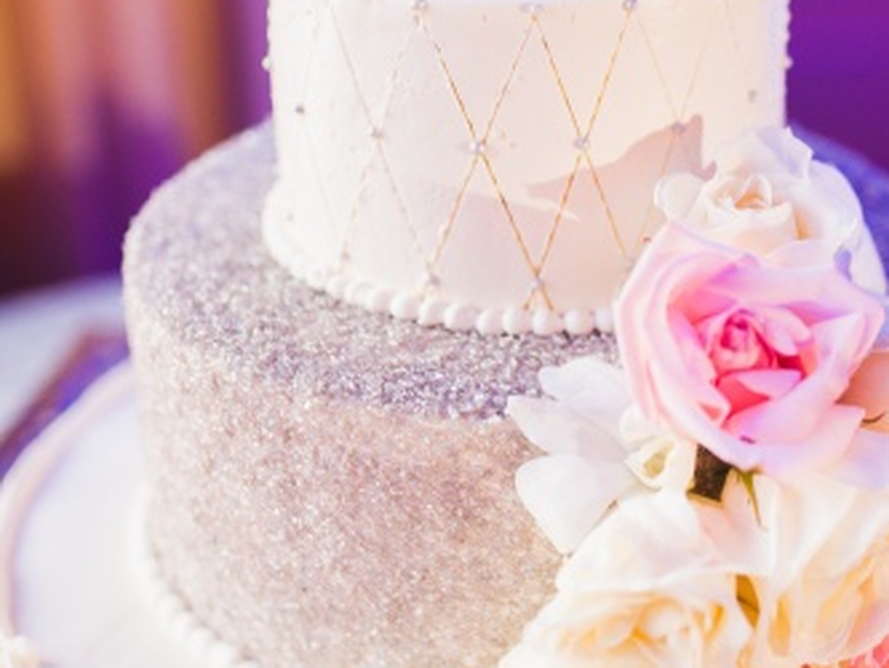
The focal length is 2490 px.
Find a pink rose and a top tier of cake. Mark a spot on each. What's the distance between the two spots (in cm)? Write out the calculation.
Pink rose: at (746, 348), depth: about 61.2 cm
Top tier of cake: at (511, 86), depth: about 70.0 cm
Gap across the image: about 9.2 cm
Depth gap = 70.0 - 61.2 = 8.8 cm
Total distance = sqrt(gap across the image^2 + depth gap^2) = sqrt(9.2^2 + 8.8^2) = 12.7 cm
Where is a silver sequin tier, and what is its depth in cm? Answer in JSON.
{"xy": [343, 442], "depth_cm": 69.1}
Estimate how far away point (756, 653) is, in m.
0.619
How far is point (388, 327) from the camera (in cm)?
72.5
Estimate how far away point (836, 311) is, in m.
0.621
